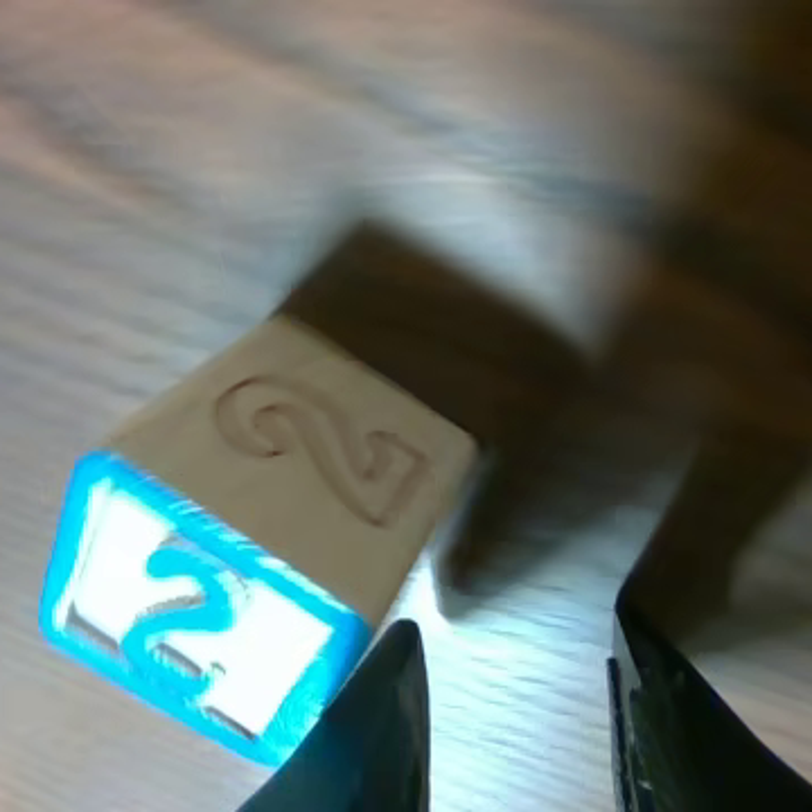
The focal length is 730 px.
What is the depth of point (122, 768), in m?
0.146
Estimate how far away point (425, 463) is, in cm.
8.1
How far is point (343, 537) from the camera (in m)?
0.071
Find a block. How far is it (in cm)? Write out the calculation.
Pixel: (260, 499)
Edges: (137, 693), (346, 355)
Apparent span = √((346 - 137)² + (693 - 355)²) = 397 px
Actual span ≈ 4.2 cm
Depth = focal length × actual span / apparent span = 730 × 4.2 / 397 = 7.7 cm
